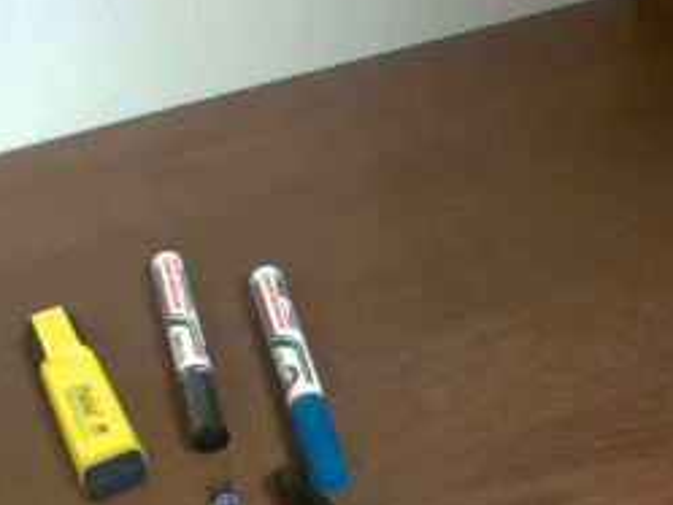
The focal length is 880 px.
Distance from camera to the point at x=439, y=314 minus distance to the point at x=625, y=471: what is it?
About 8.3 centimeters.
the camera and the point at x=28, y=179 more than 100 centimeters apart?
Nope
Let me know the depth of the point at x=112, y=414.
The depth is 33.9 centimeters.
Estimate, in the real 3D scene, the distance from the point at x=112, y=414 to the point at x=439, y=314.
My estimate is 15.5 centimeters.
